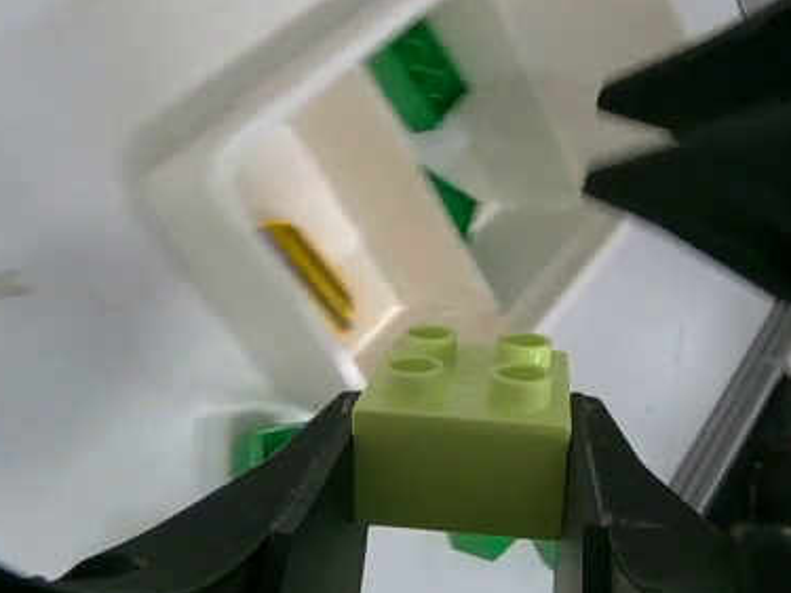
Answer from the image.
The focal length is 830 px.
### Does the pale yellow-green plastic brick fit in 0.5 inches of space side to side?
nope

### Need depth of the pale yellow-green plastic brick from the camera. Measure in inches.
approx. 4.7 inches

